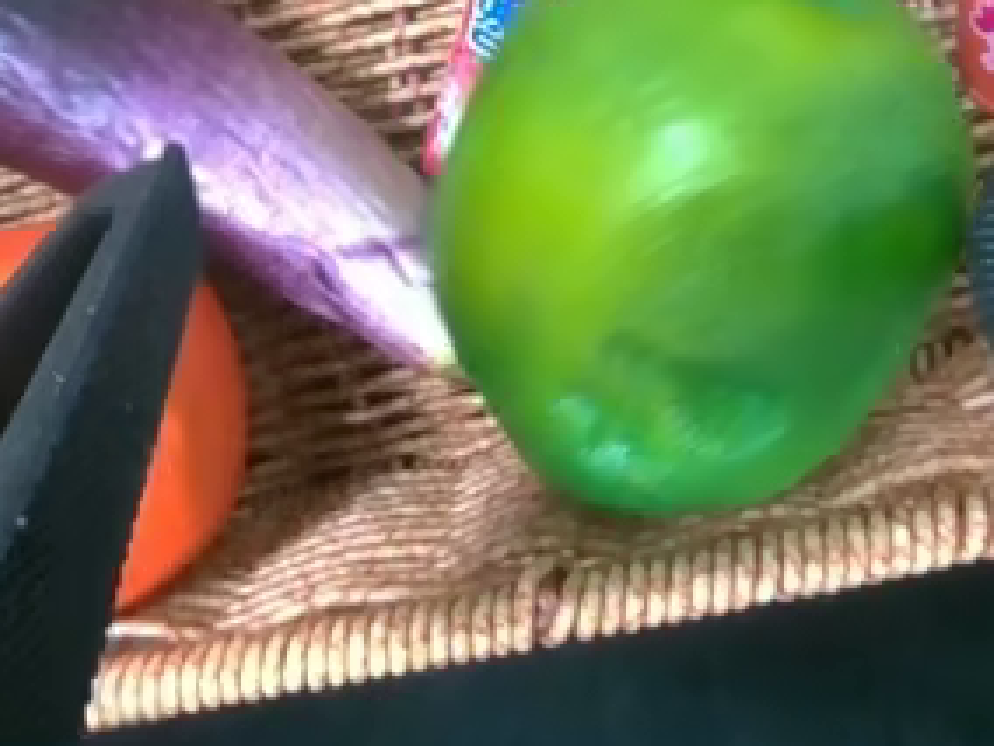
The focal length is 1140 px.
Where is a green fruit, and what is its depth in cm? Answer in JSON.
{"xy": [701, 190], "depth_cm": 12.7}
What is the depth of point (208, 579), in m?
0.17
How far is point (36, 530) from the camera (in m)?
0.09
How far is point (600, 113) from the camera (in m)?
0.13
